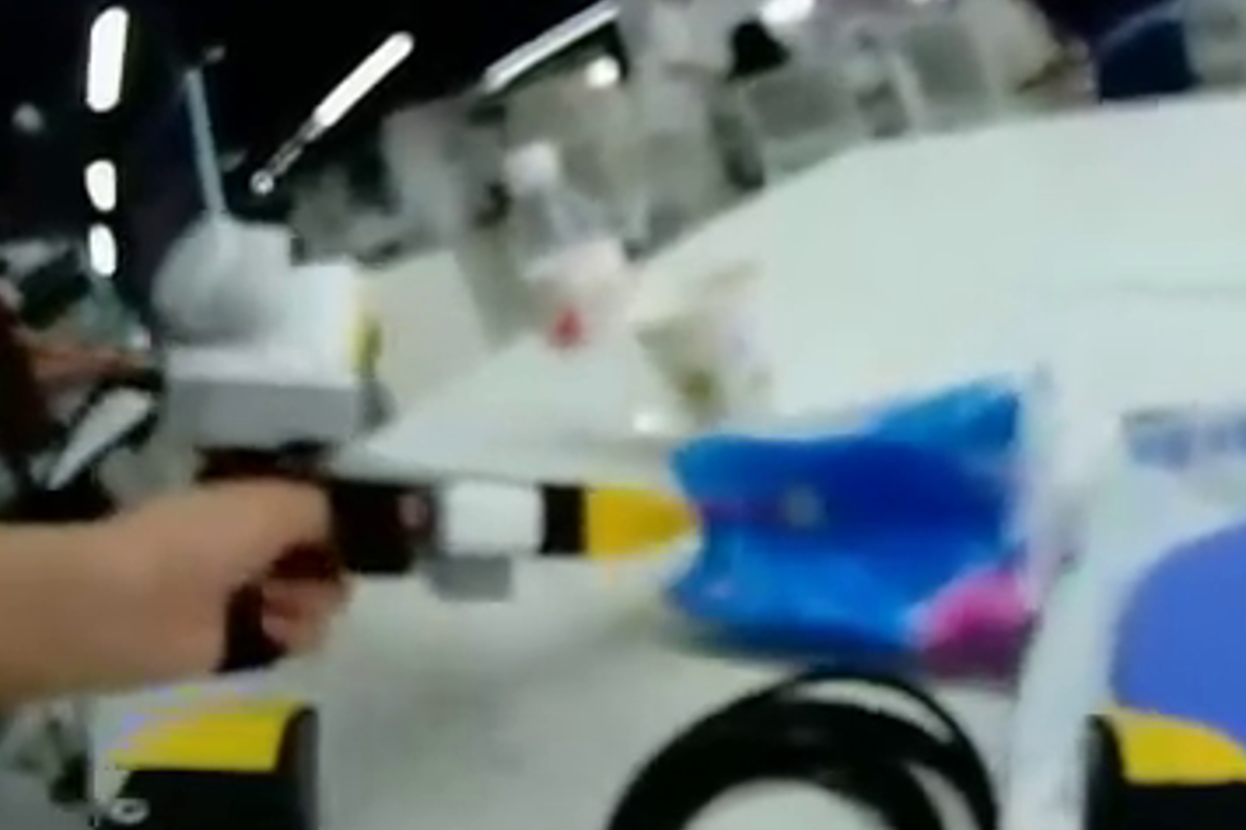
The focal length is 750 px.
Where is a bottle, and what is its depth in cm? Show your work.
Position in the image: (565, 246)
Endpoints: (527, 143), (598, 330)
Span in pixels = √((598 - 527)² + (330 - 143)²) = 200 px
Physical span ≈ 11.2 cm
Distance from the camera = focal length · physical span / span in pixels = 750 · 11.2 / 200 = 42.0 cm
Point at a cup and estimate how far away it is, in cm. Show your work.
Position in the image: (698, 327)
Endpoints: (648, 360), (762, 340)
Span in pixels = √((762 - 648)² + (360 - 340)²) = 116 px
Physical span ≈ 5.5 cm
Distance from the camera = focal length · physical span / span in pixels = 750 · 5.5 / 116 = 35.6 cm
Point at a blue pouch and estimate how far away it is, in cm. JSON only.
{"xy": [869, 537], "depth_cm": 23.5}
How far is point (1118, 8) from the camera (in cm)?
217.4
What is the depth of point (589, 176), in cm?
315.2
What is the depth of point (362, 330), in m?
0.23
